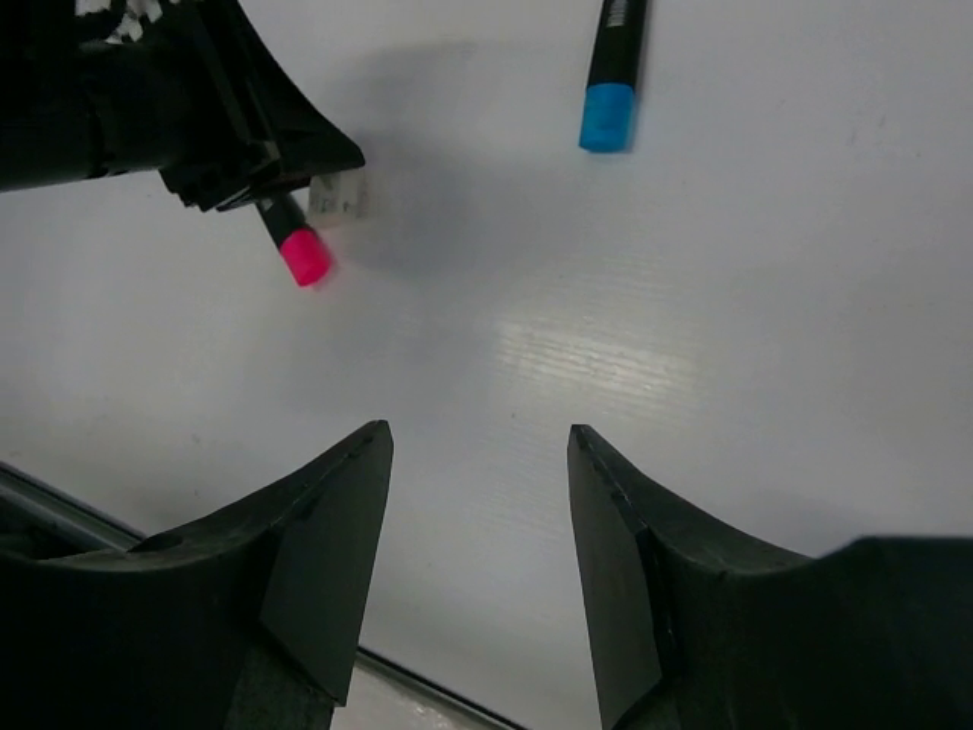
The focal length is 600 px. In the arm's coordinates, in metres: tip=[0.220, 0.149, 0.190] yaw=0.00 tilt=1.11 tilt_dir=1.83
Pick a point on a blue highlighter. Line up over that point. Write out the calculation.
Blue highlighter: at (616, 60)
Going straight down, the gripper lands at: (648, 453)
Error right in the image ≈ -0.003 m
Error up in the image ≈ 0.210 m
Image right, in the arm's axes = (cos(yaw), sin(yaw)) = (cos(0.00), sin(0.00)) = (1.000, 0.000)
Image up, in the arm's axes = (-sin(yaw), cos(yaw)) = (0.000, 1.000)
Move = error right × image right + error up × image up = -0.003 × (1.000, 0.000) + 0.210 × (0.000, 1.000) = (-0.003, 0.210) m
Target = tip + move = (0.220, 0.149) + (-0.003, 0.210) = (0.217, 0.359) m
Length of the move = √((-0.003)² + 0.210²) = 0.210 m
Already lined up (within 0.02 m)? 0.210 ≥ 0.02, so no
